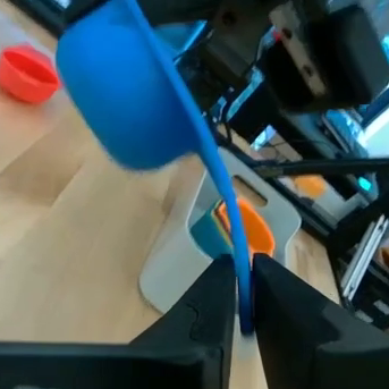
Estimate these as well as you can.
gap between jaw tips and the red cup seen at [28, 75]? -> Around 14.6 in.
